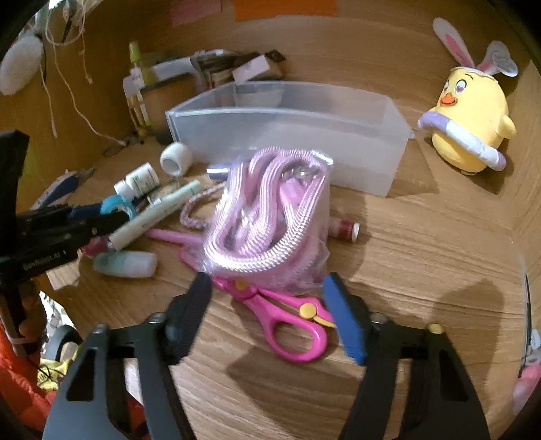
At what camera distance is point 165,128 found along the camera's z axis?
289 mm

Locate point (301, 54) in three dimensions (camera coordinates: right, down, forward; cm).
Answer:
(6.7, -33.1, 30.1)

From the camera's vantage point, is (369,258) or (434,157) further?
(434,157)

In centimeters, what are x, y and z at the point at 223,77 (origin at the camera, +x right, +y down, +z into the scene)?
(-8.0, -27.3, 31.0)

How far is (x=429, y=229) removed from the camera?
0.155 meters

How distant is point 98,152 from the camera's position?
0.348 meters

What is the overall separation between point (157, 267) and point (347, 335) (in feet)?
0.486

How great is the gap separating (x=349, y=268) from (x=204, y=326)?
10.8cm

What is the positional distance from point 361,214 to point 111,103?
55.2 centimetres

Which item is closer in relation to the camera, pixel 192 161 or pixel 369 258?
pixel 369 258

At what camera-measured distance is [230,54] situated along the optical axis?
28.3 centimetres

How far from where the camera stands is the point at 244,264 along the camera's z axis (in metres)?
0.108

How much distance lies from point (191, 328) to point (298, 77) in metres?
0.442

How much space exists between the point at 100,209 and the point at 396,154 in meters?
0.284

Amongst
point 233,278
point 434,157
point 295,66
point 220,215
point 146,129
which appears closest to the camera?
point 233,278

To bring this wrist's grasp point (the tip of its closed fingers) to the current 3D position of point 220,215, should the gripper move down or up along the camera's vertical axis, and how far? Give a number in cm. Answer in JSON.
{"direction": "up", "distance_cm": 4.3}

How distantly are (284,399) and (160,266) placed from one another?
0.135 metres

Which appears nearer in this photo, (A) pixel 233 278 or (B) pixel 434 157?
(A) pixel 233 278

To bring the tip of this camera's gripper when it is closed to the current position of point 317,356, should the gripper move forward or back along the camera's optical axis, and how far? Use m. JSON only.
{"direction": "back", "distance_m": 0.031}

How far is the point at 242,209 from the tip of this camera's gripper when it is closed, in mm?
52

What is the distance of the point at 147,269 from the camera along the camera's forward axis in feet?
0.457

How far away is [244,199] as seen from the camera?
147 millimetres

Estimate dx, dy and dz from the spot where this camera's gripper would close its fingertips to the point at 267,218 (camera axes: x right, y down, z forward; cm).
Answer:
(-0.1, -4.1, 0.3)

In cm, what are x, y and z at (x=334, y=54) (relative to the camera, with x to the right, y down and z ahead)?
(12.7, -32.0, 27.8)

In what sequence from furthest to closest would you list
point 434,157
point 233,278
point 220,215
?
point 434,157, point 220,215, point 233,278

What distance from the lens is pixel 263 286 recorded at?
0.375 ft

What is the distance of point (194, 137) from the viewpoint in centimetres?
21.9
